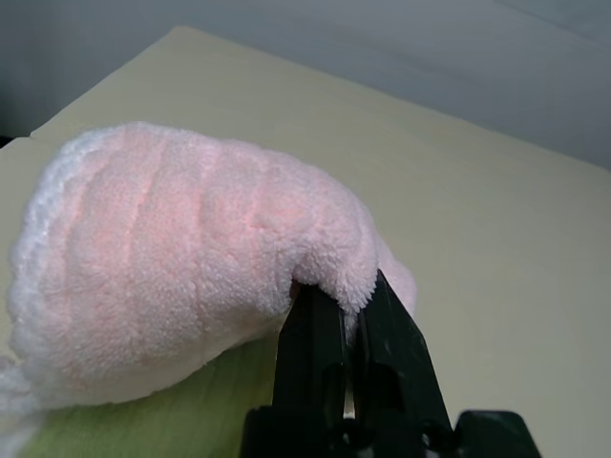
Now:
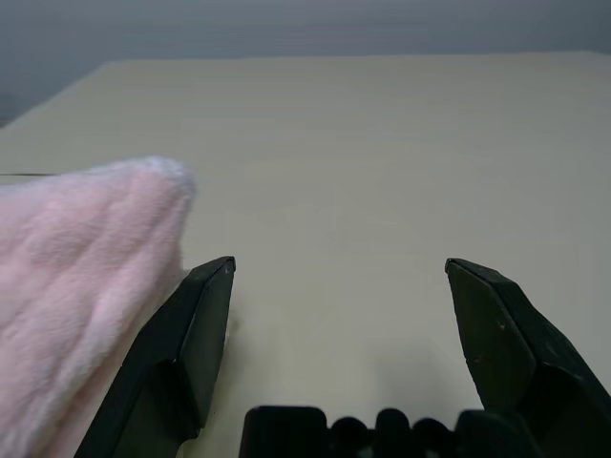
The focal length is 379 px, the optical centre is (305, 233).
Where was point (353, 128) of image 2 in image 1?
[400, 205]
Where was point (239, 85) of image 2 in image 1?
[304, 114]
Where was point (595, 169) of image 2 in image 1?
[578, 314]
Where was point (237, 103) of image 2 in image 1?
[303, 139]
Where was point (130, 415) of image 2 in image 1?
on the gripper
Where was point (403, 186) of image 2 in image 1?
[435, 287]
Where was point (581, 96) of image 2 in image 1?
[582, 227]
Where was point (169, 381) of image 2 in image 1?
on the gripper
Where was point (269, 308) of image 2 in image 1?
hidden
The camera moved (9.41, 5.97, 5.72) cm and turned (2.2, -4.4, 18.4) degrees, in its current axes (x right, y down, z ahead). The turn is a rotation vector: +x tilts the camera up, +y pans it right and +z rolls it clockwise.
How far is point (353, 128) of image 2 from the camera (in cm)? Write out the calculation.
Match in image 1: (400, 205)
Lens distortion: small
With the camera's turn undone = (400, 205) rotated by (-2.2, 4.4, -18.4) degrees = (419, 185)
Parallax in x = 419 − 353 = 66 px
Pixels from centre = 419 − 305 = 114 px
Depth = (focal length × move right − pixels from centre × move ahead) ÷ parallax = (379 × 9.41 − 114 × 5.72) ÷ 66 = (3566.39 − 652.08) ÷ 66 = 2914.31 ÷ 66 = 44.2 cm
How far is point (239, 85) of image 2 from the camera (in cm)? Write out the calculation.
Match in image 1: (304, 114)
Lens distortion: small
With the camera's turn undone = (304, 114) rotated by (-2.2, 4.4, -18.4) degrees = (298, 131)
Parallax in x = 298 − 239 = 59 px
Pixels from centre = 298 − 305 = -7 px
Depth = (focal length × move right − pixels from centre × move ahead) ÷ parallax = (379 × 9.41 − (-7) × 5.72) ÷ 59 = (3566.39 − (-40.04)) ÷ 59 = 3606.43 ÷ 59 = 61.1 cm
